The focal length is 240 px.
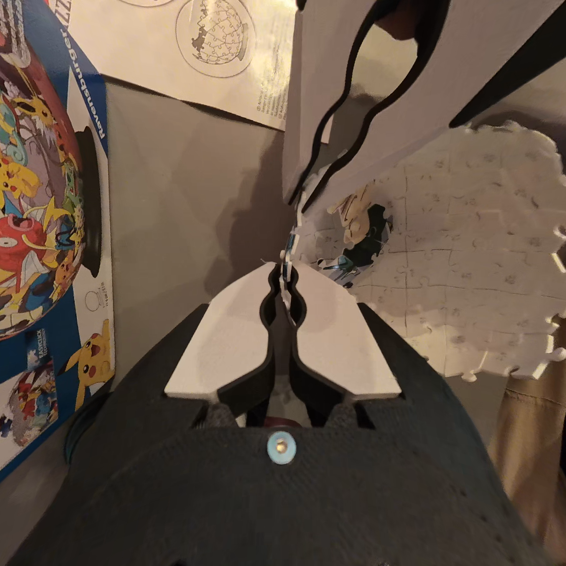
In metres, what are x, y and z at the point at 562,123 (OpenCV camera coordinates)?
(0.244, -0.139, 0.207)

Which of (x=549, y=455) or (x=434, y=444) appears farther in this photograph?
(x=549, y=455)

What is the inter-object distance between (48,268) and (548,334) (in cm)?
22.5

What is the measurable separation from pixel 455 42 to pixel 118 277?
0.20 m

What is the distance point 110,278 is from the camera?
0.16 meters

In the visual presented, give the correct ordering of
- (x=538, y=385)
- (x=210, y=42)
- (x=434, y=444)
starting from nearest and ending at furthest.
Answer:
(x=434, y=444)
(x=210, y=42)
(x=538, y=385)

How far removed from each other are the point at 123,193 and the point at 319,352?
163 mm

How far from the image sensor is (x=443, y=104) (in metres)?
0.08

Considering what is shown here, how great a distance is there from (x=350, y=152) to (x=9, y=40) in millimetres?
132

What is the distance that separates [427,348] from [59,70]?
0.791ft

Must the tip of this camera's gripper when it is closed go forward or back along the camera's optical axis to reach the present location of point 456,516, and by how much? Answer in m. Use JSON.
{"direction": "back", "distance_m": 0.102}

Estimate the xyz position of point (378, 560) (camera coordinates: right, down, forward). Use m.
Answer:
(0.015, 0.043, 0.036)

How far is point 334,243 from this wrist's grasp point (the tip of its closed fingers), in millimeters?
39

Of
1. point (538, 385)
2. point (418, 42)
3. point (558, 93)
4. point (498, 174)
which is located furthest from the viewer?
point (538, 385)

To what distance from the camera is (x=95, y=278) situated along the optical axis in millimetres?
140

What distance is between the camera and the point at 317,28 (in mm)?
73

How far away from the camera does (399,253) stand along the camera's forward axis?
0.17 m

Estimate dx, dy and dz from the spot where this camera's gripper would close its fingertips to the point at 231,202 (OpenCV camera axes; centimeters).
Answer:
(-3.6, -4.7, 2.5)

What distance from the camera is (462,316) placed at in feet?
0.47

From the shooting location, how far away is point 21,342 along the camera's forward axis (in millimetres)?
94

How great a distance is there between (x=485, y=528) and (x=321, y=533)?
0.03 meters

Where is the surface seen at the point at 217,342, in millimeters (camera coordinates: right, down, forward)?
(-21, 20, 77)

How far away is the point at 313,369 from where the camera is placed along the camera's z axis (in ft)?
0.23

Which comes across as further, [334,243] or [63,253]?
[334,243]

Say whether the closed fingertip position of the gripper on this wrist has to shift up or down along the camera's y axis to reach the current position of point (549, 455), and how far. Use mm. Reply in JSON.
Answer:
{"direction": "down", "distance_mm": 194}

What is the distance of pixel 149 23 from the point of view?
14.7 centimetres
